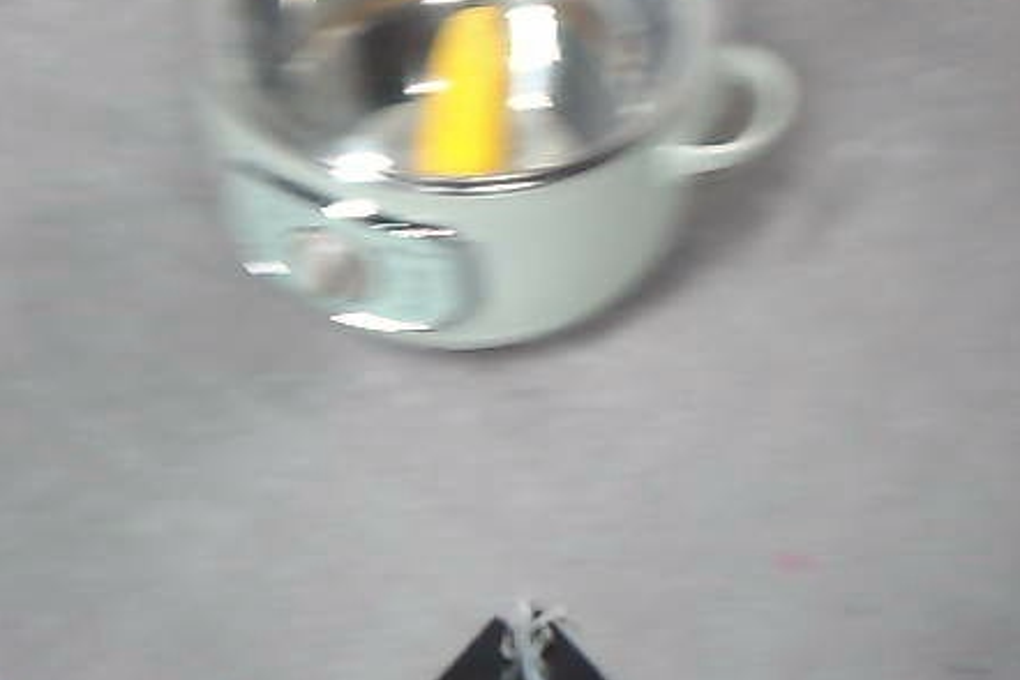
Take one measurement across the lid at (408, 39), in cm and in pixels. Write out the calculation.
True size ≈ 22.1 cm
Edges: (208, 39), (707, 39)
Apparent size = 707 - 208 = 499 px
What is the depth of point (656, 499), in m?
0.508
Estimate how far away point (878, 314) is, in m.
0.566
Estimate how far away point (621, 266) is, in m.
0.501
